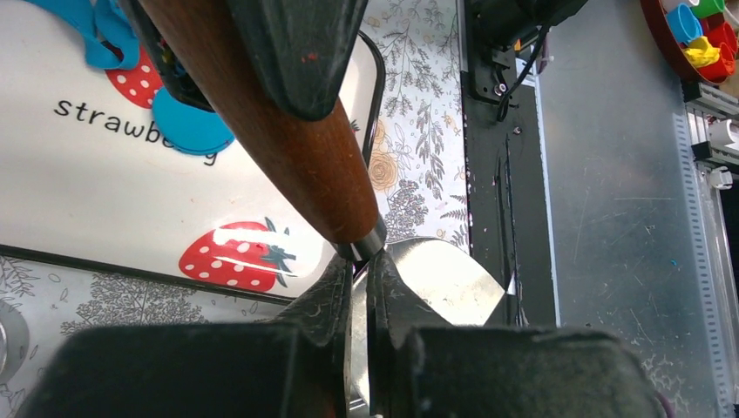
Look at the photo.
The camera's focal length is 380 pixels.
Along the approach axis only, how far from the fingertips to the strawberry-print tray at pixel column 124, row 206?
0.092 m
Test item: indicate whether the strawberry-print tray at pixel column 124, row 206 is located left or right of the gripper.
left
